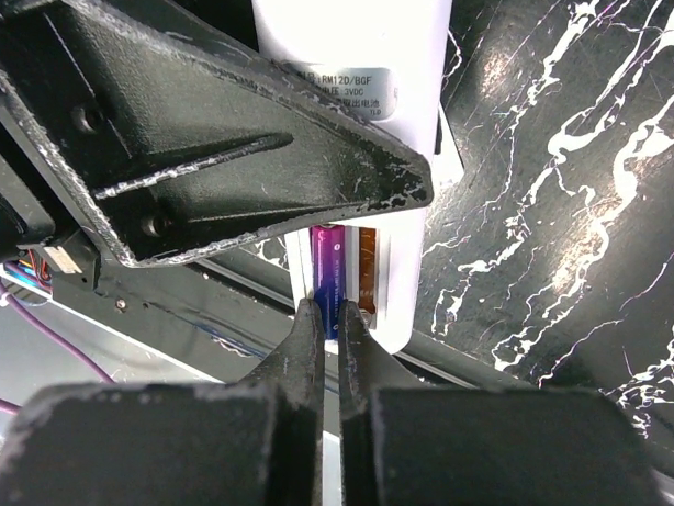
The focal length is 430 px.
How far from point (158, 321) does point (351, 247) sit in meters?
0.351

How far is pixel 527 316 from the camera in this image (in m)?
0.327

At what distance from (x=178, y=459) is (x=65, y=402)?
0.035 ft

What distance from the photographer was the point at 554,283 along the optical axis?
30.8cm

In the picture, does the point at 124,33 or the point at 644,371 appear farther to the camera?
the point at 644,371

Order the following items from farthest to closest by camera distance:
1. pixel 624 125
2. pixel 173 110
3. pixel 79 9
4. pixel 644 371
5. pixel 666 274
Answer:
pixel 644 371 > pixel 666 274 > pixel 624 125 > pixel 173 110 > pixel 79 9

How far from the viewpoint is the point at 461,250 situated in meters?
0.315

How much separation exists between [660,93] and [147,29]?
274 millimetres

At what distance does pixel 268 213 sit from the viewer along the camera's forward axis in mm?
114

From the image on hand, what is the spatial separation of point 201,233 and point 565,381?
338 millimetres

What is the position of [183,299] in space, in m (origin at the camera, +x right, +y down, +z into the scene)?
(-0.145, 0.044, 0.406)

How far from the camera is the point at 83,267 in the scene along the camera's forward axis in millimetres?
112

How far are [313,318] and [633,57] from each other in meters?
0.241

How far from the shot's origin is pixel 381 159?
0.324 feet

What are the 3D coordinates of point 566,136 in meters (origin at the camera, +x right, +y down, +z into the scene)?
(0.141, -0.072, 0.262)

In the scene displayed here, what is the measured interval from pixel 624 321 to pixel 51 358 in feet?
1.925

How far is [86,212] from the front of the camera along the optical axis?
0.342 ft

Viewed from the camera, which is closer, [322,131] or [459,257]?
[322,131]

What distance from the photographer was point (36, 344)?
1.637 ft

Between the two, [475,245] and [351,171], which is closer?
[351,171]

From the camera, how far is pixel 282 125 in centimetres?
9.7

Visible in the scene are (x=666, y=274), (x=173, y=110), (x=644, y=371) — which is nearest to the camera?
(x=173, y=110)

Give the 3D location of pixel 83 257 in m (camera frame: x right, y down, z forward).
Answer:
(-0.066, 0.001, 0.112)
